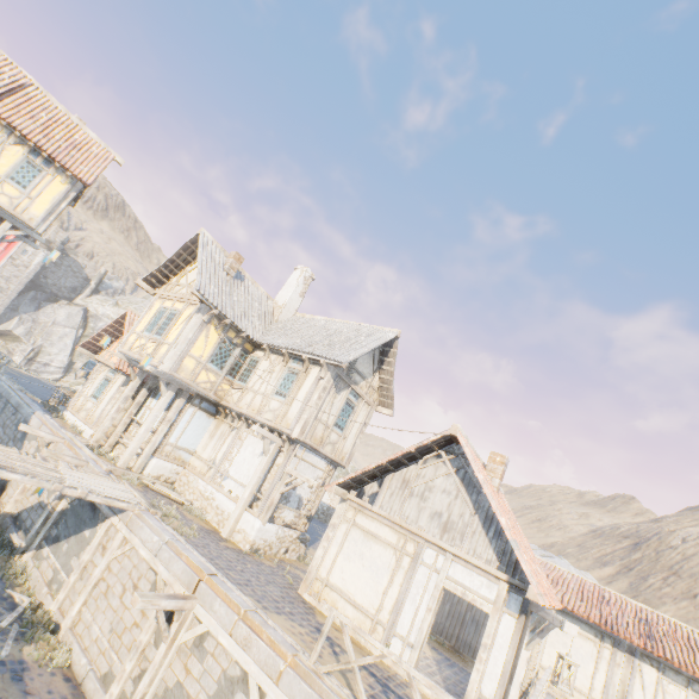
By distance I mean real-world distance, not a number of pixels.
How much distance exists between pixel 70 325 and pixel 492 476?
5380cm

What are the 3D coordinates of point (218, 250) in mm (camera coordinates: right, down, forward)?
(-5828, -4361, 17020)

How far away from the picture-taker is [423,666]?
10.2 metres

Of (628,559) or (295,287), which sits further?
(628,559)

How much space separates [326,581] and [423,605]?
2.86 metres

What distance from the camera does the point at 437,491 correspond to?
419 inches

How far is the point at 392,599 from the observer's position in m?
9.83

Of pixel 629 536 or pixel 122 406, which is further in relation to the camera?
pixel 629 536

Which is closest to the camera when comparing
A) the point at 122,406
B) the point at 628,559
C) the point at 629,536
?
the point at 122,406

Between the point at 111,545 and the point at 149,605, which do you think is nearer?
the point at 149,605

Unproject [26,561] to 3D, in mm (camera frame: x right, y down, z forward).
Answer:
(-9998, 6577, 11563)

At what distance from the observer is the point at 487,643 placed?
8.44 m

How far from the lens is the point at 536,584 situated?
7.95 metres

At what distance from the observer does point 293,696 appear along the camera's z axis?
6464 mm

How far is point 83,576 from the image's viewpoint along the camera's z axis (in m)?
10.4

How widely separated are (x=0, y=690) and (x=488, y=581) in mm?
10618

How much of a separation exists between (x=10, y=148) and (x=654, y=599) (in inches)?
2646

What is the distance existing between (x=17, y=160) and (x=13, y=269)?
36026 mm

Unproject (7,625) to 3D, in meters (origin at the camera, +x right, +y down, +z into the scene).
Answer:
(-8.32, 6.73, 9.04)

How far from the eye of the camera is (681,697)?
12.6 metres

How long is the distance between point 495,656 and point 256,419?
34.0ft

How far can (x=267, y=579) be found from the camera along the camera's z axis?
10.8m

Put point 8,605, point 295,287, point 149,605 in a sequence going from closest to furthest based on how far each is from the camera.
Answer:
point 149,605 < point 8,605 < point 295,287
